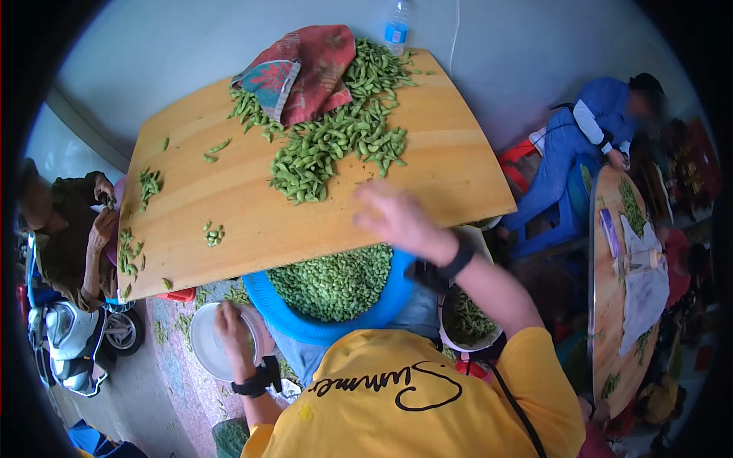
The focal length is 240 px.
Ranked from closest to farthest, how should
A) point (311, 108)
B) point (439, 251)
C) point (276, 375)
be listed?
point (439, 251) → point (276, 375) → point (311, 108)

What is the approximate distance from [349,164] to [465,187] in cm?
23.8

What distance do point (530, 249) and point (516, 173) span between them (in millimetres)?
457

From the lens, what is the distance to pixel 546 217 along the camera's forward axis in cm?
125.6

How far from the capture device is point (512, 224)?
3.738 feet

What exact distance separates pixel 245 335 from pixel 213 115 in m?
0.524

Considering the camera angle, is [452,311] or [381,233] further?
[452,311]

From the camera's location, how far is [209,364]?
0.627 metres

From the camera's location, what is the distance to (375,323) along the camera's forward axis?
0.529 m

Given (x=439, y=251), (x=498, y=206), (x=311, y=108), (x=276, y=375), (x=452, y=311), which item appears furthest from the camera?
(x=452, y=311)

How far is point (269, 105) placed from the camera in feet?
1.237

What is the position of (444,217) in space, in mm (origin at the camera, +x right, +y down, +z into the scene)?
(135, -54, 418)

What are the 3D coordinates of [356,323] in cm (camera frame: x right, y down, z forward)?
(-4.0, 19.6, 57.5)

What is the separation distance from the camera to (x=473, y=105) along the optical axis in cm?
114.0

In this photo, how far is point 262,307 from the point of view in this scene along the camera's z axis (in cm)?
47.9

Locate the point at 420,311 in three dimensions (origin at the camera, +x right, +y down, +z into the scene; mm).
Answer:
(116, 154, 538)

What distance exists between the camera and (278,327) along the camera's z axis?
0.470m

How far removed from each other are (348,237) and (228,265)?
0.745 feet

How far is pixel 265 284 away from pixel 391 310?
0.317 meters

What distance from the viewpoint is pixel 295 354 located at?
0.504m

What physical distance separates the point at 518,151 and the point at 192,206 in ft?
5.154

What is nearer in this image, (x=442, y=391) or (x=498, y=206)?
(x=442, y=391)
